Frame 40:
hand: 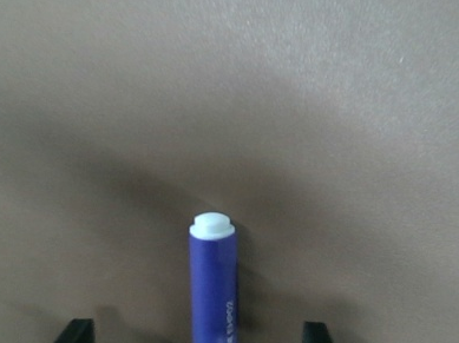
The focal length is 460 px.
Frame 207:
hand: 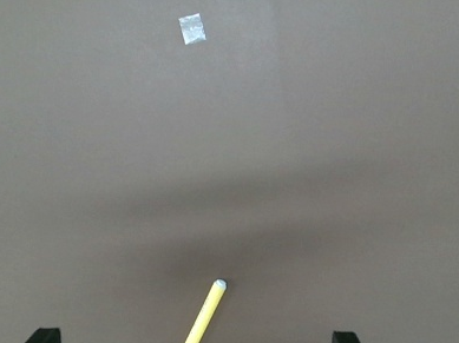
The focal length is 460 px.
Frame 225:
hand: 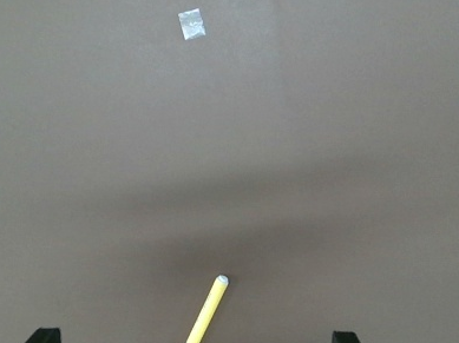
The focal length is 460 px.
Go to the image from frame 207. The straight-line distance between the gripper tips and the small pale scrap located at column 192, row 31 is 405 millimetres.
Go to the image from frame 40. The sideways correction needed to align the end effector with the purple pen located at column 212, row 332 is 6 millimetres to the right.
